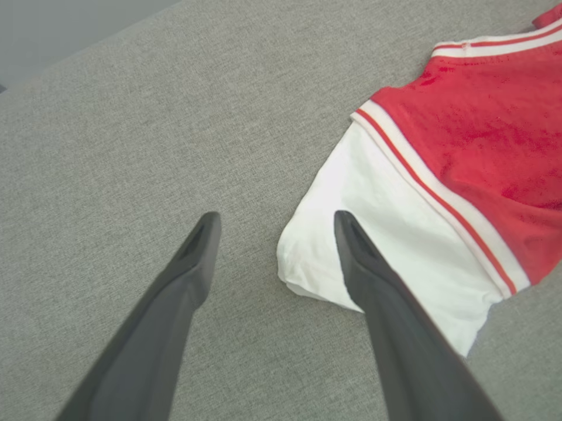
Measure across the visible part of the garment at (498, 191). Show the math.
True span ≈ 14.6 cm
Endpoints: (416, 79), (554, 266)
Apparent span = √((554 − 416)² + (266 − 79)²) = 232 px
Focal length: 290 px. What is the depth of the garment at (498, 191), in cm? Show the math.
Depth = focal length × true span / apparent span = 290 × 14.6 / 232 = 18.2 cm
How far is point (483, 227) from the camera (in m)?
0.161
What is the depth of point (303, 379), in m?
0.174
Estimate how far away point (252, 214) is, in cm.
19.3
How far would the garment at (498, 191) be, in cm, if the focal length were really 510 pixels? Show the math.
Depth = focal length × true span / apparent span = 510 × 14.6 / 232 = 32.1 cm
